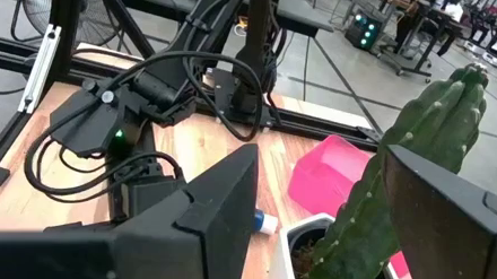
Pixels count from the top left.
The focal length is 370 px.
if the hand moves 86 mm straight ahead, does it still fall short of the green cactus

Yes.

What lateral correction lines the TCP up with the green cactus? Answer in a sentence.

Lining my fingers up with the green cactus takes a sideways move of 107 mm right.

